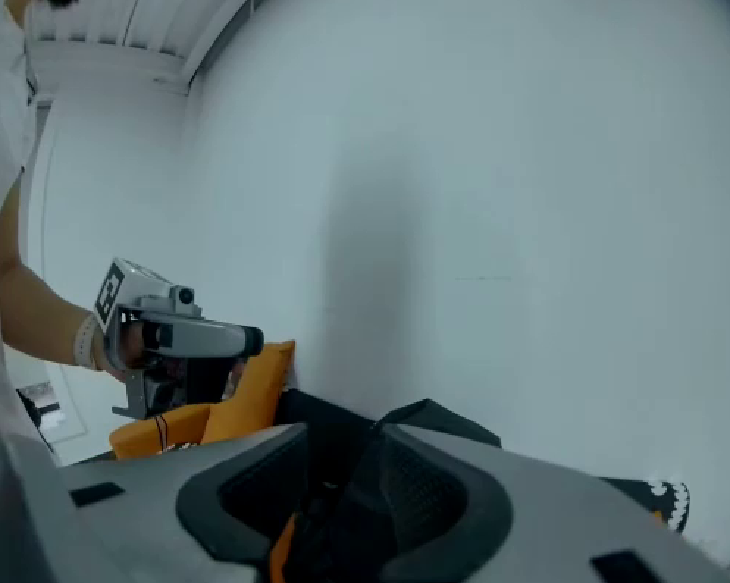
Is pixel column 315, row 288 less than 30 centimetres away from where the picture was taken?
[a] No
[b] Yes
a
distance from pixel column 315, row 288 to pixel column 298, row 344?
[a] 4.2 centimetres
[b] 2.0 centimetres
[c] 9.1 centimetres
[d] 19.5 centimetres
d
What's the depth to pixel column 251, row 279?
[a] 75.9 centimetres
[b] 41.8 centimetres
a
